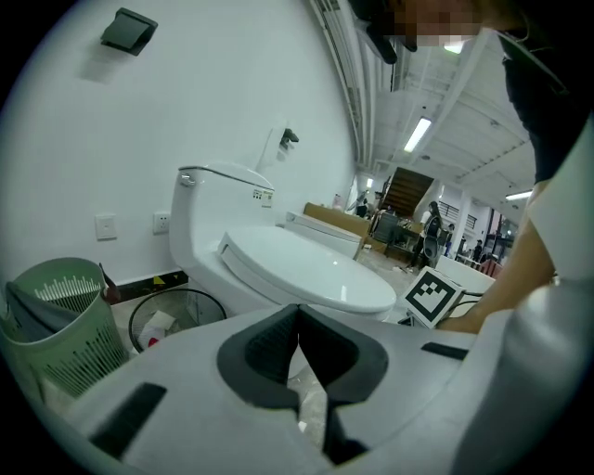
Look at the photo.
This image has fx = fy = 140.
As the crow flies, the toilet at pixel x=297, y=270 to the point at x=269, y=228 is 27 cm.
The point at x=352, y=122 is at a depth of 222 cm.
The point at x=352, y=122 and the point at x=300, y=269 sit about 324 cm from each other.
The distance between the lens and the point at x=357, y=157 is 372 cm.
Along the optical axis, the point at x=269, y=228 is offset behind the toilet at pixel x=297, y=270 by 24 cm.
